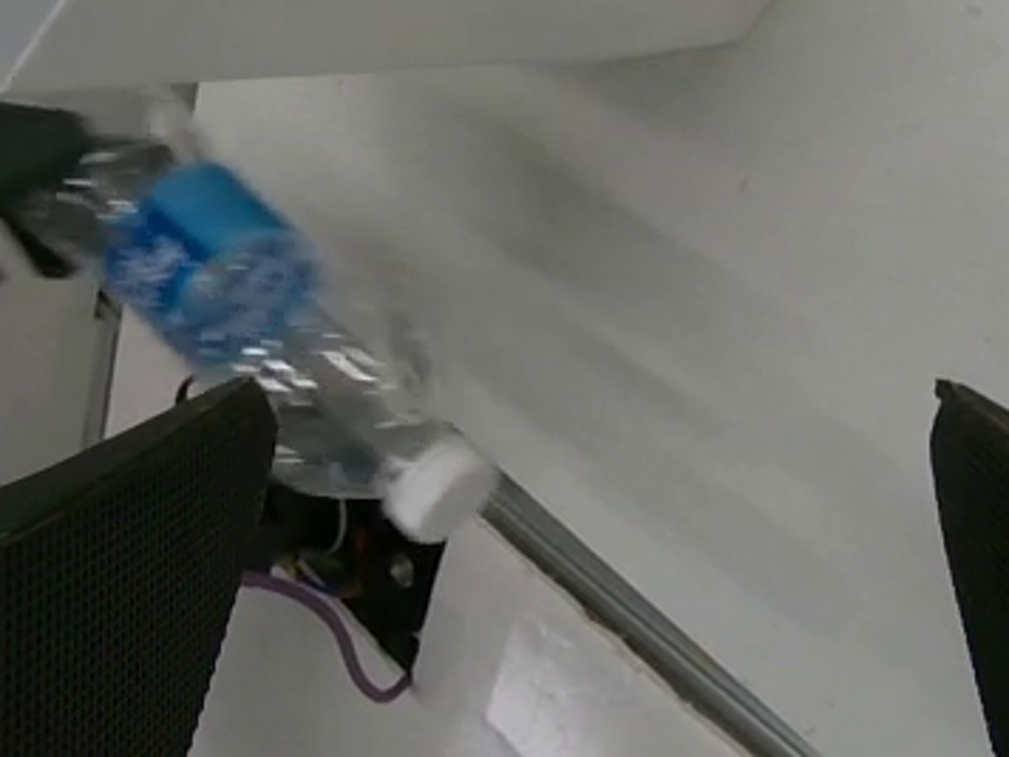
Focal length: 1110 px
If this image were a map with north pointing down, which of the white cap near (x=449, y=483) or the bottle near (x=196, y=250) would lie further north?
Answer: the white cap
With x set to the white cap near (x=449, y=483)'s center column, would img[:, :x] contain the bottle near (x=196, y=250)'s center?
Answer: yes
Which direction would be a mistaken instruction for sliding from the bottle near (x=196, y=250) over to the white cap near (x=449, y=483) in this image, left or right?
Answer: left
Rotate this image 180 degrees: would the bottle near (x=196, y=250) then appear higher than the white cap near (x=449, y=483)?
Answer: no
